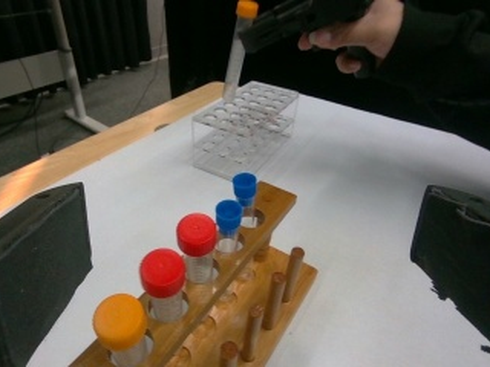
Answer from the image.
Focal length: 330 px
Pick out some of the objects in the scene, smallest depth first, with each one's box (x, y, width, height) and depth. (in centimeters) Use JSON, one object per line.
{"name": "red capped test tube", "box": [139, 248, 46, 75], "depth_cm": 15.0}
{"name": "red capped test tube", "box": [176, 213, 41, 70], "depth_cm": 16.8}
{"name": "blue capped test tube", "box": [216, 199, 26, 55], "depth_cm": 19.9}
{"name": "blue capped test tube", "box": [233, 173, 24, 55], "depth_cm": 22.0}
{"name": "wooden test tube rack", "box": [70, 182, 247, 185], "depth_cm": 26.2}
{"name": "clear plastic tube rack", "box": [193, 81, 106, 98], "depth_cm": 38.3}

